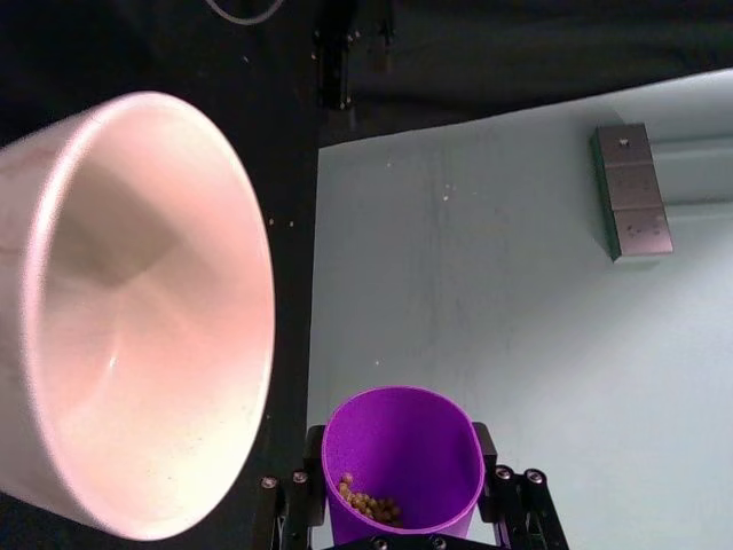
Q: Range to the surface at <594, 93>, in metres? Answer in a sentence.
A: The z-distance from the camera to the surface at <594, 93> is 0.844 metres.
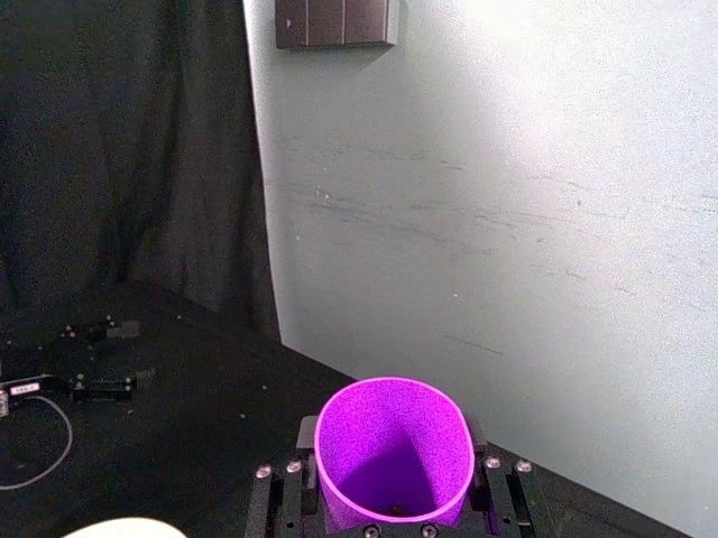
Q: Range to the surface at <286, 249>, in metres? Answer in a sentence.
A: The z-distance from the camera to the surface at <286, 249> is 1.083 metres.
